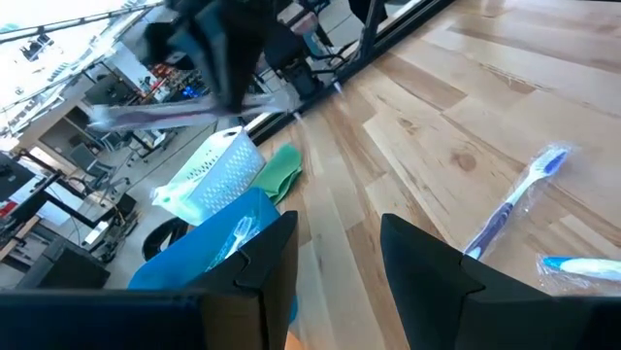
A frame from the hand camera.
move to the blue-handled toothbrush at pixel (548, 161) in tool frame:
0.192 m to the right, 0.023 m down, 0.160 m forward
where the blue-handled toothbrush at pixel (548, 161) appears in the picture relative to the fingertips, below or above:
above
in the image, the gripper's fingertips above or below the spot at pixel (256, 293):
above
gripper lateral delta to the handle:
0.143 m to the right
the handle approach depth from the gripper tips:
0.136 m
